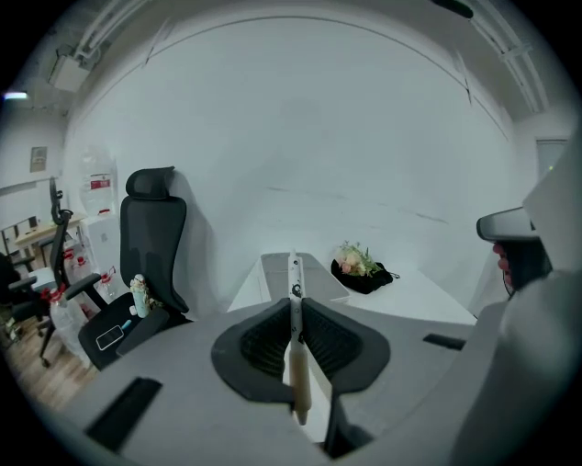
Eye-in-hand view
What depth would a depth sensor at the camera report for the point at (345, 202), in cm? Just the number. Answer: 58.3
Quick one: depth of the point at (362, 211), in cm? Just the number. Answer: 58.9
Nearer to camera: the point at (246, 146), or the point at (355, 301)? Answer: point at (355, 301)
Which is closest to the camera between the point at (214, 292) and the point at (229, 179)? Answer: point at (229, 179)
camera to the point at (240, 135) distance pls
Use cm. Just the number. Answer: 53.3
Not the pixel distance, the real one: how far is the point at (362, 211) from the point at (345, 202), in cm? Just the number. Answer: 9.1
